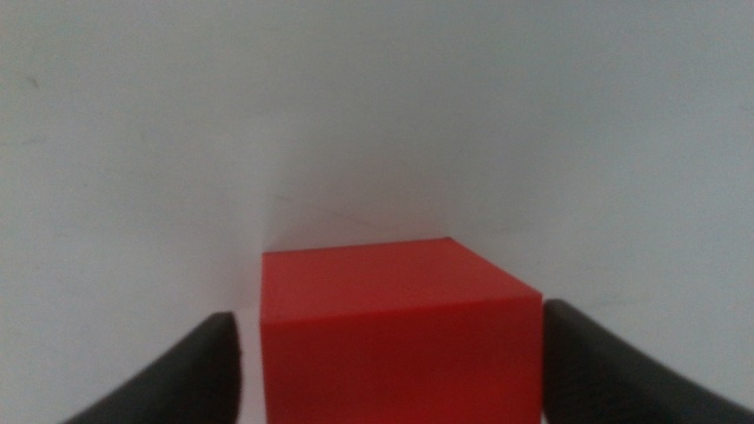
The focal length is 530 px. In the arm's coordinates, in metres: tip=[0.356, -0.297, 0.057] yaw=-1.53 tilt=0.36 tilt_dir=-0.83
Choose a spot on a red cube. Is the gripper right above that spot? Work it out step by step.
Red cube: pixel (399, 330)
Going straight down, the gripper lands at: (394, 351)
Offset right in the picture ≈ -0.005 m
Offset up in the picture ≈ 0.012 m
Picture right, in the arm's axes = (cos(yaw), sin(yaw)) = (cos(-1.53), sin(-1.53)) = (0.041, -0.999)
Picture up, in the arm's axes = (-sin(yaw), cos(yaw)) = (0.999, 0.041)
Move = offset right × picture right + offset up × picture up = -0.005 × (0.041, -0.999) + 0.012 × (0.999, 0.041) = (0.012, 0.005) m
Goal = tip + move = (0.356, -0.297) + (0.012, 0.005) = (0.368, -0.292) m
Distance to move = √(0.012² + 0.005²) = 0.013 m
Lined up (within 0.02 m)? 0.013 < 0.02, so yes
